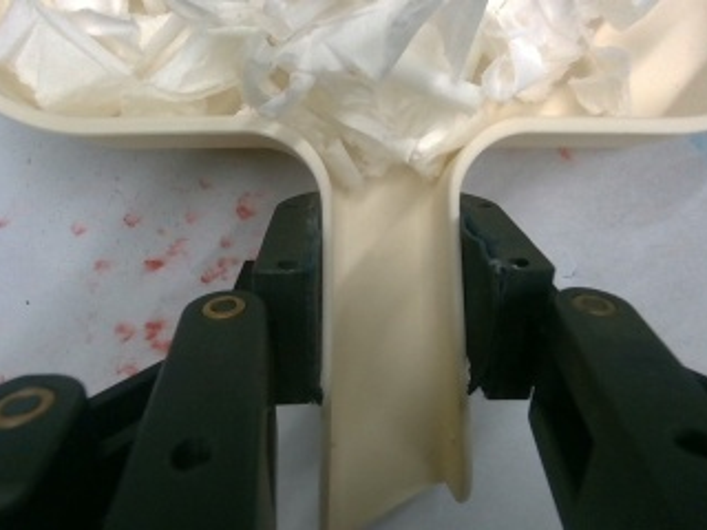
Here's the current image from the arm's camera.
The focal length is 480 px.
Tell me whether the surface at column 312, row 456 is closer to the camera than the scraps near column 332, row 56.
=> No
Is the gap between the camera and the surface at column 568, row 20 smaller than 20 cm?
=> Yes
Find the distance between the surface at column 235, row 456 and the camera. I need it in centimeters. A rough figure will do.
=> Approx. 5 cm
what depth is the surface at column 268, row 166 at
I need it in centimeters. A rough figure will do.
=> Approx. 11 cm
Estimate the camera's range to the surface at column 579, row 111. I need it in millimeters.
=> Approx. 100 mm
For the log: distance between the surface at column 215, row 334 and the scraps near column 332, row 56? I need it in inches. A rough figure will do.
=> Approx. 2 in
